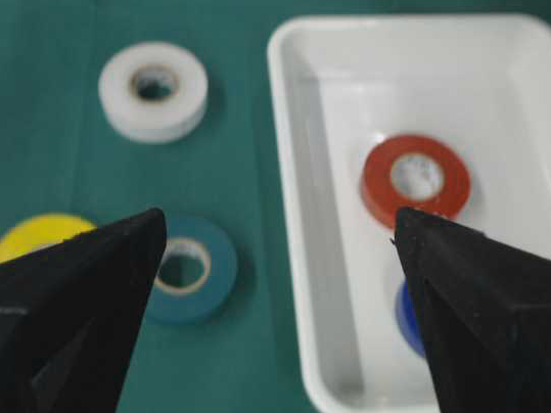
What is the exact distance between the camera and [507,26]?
0.485 meters

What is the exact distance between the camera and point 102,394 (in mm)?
121

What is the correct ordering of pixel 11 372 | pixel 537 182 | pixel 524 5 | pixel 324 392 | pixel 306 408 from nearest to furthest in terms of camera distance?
pixel 11 372, pixel 324 392, pixel 306 408, pixel 537 182, pixel 524 5

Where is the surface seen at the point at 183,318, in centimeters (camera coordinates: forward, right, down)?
(38.6, -5.3, 6.5)

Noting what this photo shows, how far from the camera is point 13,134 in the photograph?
455 millimetres

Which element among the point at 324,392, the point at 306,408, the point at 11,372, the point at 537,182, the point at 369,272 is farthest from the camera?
the point at 537,182

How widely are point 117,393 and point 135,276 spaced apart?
0.075 feet

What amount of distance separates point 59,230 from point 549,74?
356 mm

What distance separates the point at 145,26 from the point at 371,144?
7.68 inches

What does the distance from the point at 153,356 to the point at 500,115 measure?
30.5 cm

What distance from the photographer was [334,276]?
423 millimetres

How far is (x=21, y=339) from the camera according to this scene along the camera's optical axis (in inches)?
3.50

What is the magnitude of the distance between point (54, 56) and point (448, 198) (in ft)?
0.980

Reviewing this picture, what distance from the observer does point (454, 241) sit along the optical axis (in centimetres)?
12.2

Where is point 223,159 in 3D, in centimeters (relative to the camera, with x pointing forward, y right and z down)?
(45.7, -3.6, -3.2)

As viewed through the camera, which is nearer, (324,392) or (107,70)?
(324,392)

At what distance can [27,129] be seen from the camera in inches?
17.99

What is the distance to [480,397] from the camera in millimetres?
116

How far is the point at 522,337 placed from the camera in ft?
0.282

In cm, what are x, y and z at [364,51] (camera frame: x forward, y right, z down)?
(48.3, 6.5, -11.3)

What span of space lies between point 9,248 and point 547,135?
37.2 centimetres

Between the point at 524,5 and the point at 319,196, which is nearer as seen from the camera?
the point at 319,196

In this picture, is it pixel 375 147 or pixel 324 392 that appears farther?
pixel 375 147
